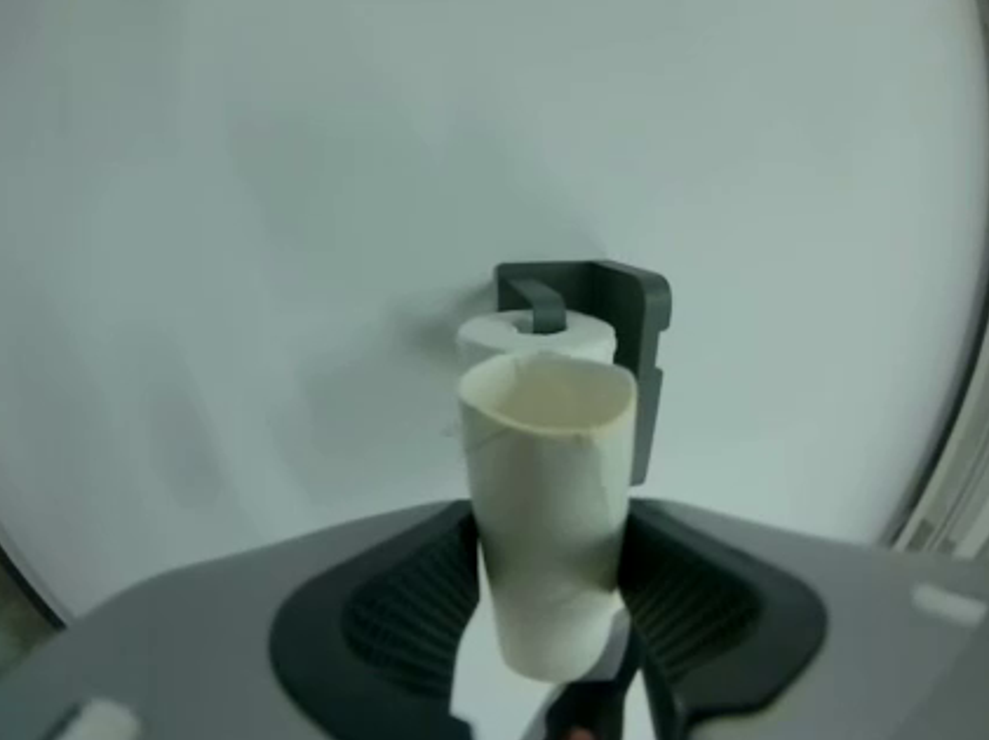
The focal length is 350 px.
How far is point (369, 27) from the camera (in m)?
0.201
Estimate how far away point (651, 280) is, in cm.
21.1
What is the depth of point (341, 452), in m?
0.270
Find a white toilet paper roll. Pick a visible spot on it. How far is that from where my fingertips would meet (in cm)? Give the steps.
Where the fingertips would meet: at (559, 488), depth ≈ 11.0 cm
White toilet paper roll: at (489, 337), depth ≈ 19.9 cm
Ahead = object depth - fingertip depth = 19.9 - 11.0 = 8.9 cm
Right of the fingertips ≈ -3.4 cm
Down from the fingertips ≈ -4.7 cm
Distance = √(ahead² + right² + down²) = √(8.9² + (-3.4)² + (-4.7)²) = 10.6 cm
